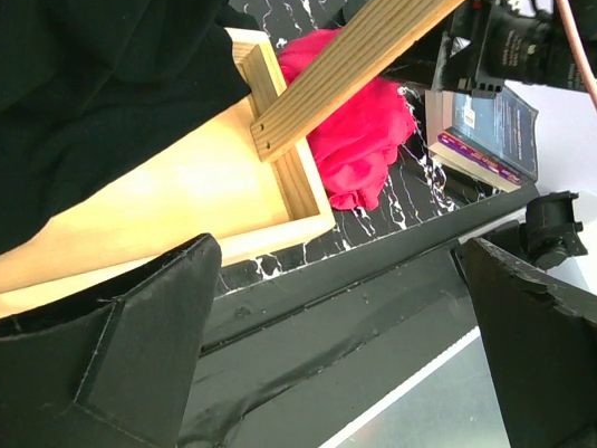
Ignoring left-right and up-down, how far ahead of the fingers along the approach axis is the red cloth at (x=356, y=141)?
Approx. 283 mm
